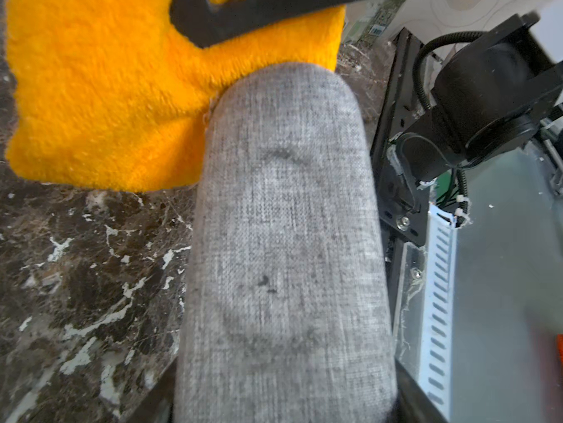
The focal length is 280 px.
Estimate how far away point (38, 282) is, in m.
0.160
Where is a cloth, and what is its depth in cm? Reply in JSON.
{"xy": [287, 386], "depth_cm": 6.8}
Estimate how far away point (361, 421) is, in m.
0.067
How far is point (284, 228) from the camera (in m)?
0.083
